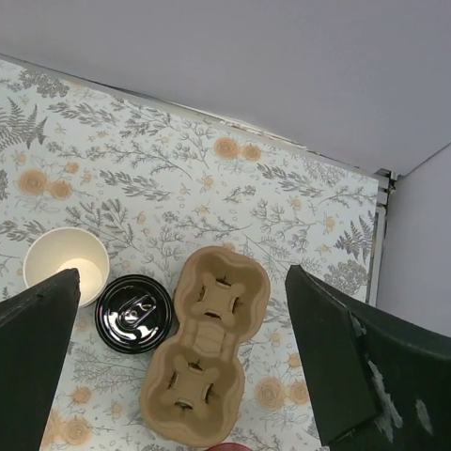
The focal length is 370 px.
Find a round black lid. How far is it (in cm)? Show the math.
Location: (134, 312)
Opposite edges: (94, 320), (172, 308)
Span in pixels = √((172 − 94)² + (320 − 308)²) = 79 px
Actual span ≈ 9.0 cm
Distance = focal length × actual span / span in pixels = 370 × 9.0 / 79 = 42.2 cm
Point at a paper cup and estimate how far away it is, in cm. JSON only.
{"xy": [64, 248], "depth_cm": 42.6}
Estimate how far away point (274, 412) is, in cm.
46.2
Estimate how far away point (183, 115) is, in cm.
59.0
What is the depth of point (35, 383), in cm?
10.6
